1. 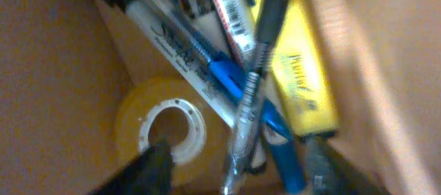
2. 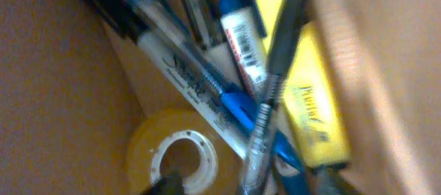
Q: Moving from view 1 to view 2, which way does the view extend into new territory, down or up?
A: Up
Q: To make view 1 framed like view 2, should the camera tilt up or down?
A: Up
